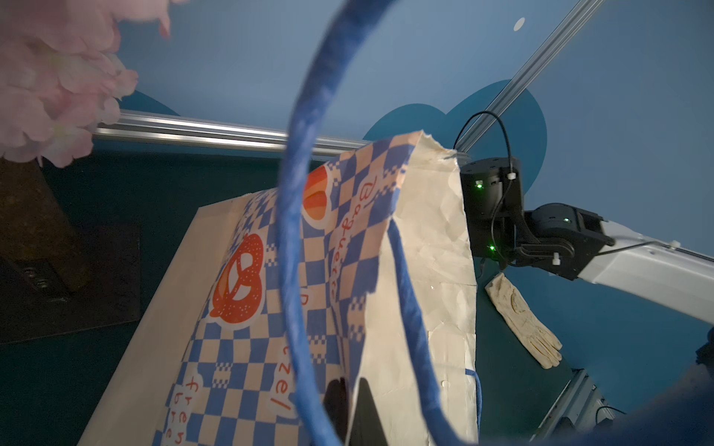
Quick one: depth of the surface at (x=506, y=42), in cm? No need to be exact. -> ~57 centimeters
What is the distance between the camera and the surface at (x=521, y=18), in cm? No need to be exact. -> ~53 centimeters
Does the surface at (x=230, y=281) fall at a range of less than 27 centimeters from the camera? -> yep
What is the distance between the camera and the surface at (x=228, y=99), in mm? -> ~434 millimeters
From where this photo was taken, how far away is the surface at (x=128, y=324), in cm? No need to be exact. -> ~30 centimeters
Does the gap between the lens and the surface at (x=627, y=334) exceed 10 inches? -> yep
